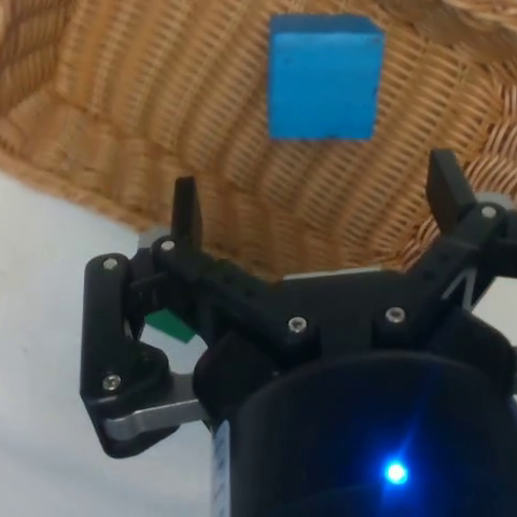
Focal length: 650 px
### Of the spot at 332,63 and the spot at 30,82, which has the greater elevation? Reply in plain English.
It's the spot at 332,63.

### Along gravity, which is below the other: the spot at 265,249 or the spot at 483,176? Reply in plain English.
The spot at 483,176 is lower.

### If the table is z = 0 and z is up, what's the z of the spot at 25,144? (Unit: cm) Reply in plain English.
Its height is 5.1 centimetres.

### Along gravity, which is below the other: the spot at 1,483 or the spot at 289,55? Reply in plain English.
The spot at 1,483 is lower.

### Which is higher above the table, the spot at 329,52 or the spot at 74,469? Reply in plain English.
It's the spot at 329,52.

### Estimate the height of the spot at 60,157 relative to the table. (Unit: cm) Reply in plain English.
It's 4.9 centimetres up.

